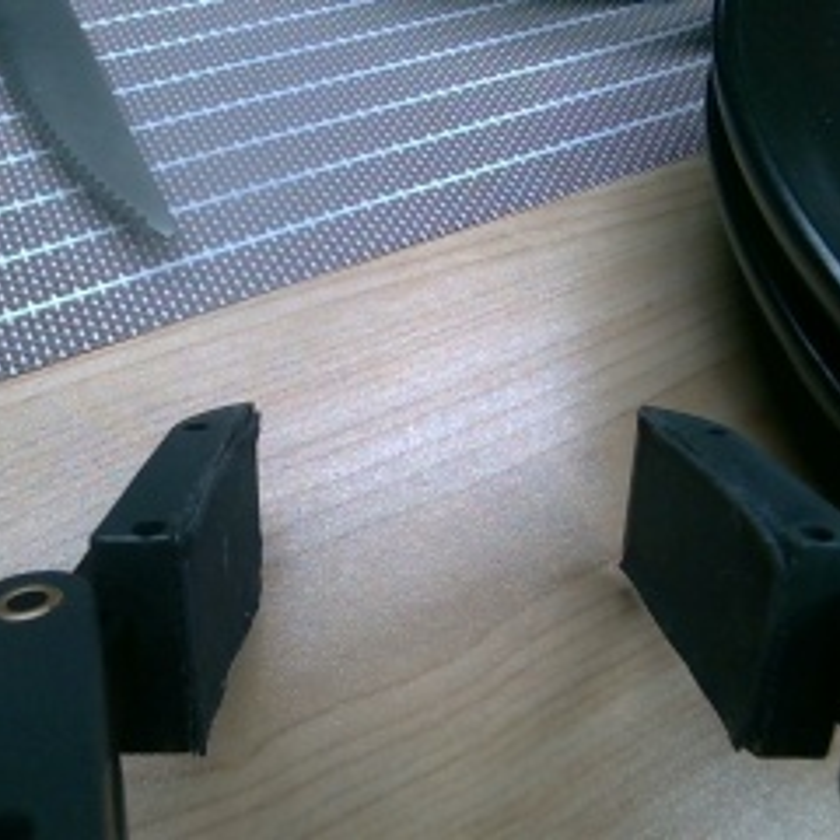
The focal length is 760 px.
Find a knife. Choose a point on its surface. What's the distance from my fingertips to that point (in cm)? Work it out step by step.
Where the fingertips would meet: pixel (441, 435), depth ≈ 11.2 cm
Knife: pixel (64, 106), depth ≈ 15.0 cm
Forward = object depth - fingertip depth = 15.0 - 11.2 = 3.8 cm
Right of the fingertips ≈ -7.1 cm
Down from the fingertips ≈ -6.4 cm
Straight-line distance = √(forward² + right² + down²) = √(3.8² + (-7.1)² + (-6.4)²) = 10.3 cm
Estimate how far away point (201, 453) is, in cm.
8.1
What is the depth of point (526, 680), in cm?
10.3
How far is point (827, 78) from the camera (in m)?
0.140
